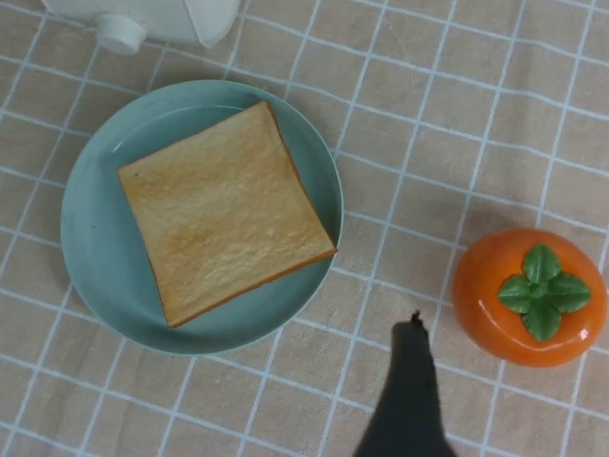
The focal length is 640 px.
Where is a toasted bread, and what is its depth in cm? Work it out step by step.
Position in the image: (231, 228)
Endpoints: (145, 248), (298, 178)
Size in pixels = sqrt((298 - 145)**2 + (248 - 178)**2) = 168 px
Actual size ~ 10.5 cm
Depth = focal length * actual size / size in pixels = 640 * 10.5 / 168 = 40.0 cm
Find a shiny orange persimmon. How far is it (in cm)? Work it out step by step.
Position in the image: (490, 264)
Endpoints: (456, 269), (603, 324)
Size in pixels = sqrt((603 - 456)**2 + (324 - 269)**2) = 157 px
Actual size ~ 8.7 cm
Depth = focal length * actual size / size in pixels = 640 * 8.7 / 157 = 35.5 cm
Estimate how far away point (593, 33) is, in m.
0.462
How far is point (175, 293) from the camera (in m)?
0.395
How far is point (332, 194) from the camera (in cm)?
42.7
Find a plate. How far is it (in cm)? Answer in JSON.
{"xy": [183, 107], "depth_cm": 44.8}
